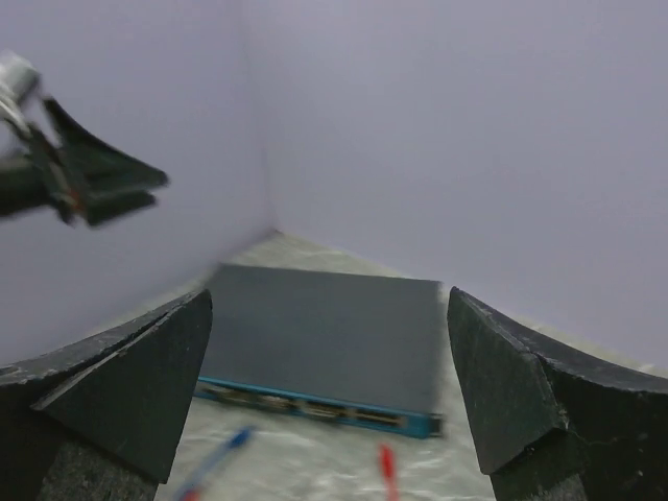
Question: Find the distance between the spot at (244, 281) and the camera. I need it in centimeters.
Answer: 73.9 cm.

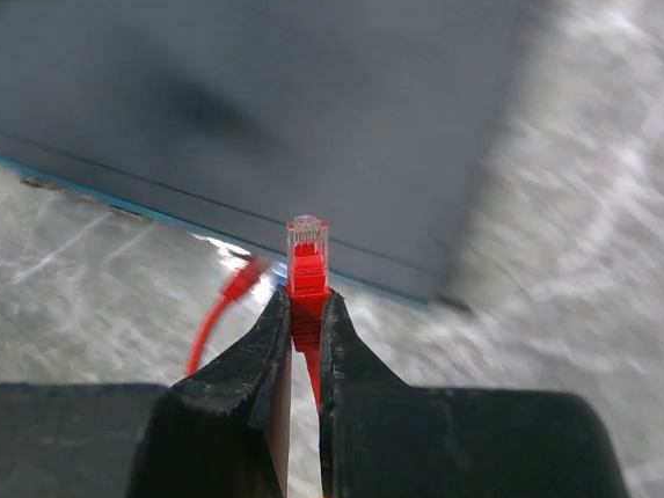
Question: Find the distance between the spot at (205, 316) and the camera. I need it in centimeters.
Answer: 30.9 cm.

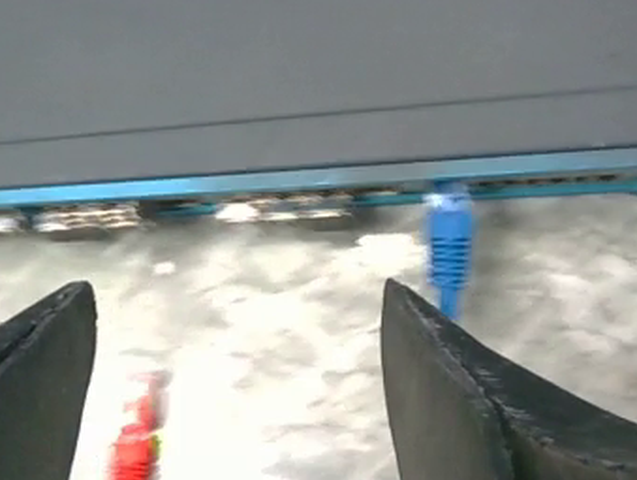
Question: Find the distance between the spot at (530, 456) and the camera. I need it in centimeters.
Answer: 7.2 cm.

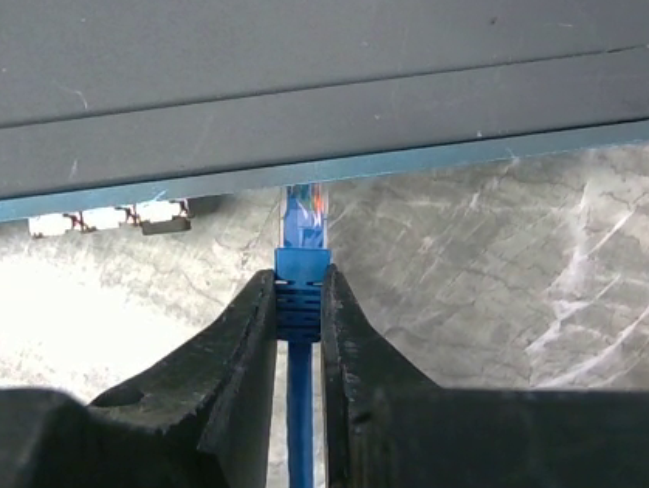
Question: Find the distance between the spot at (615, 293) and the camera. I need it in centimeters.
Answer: 18.1 cm.

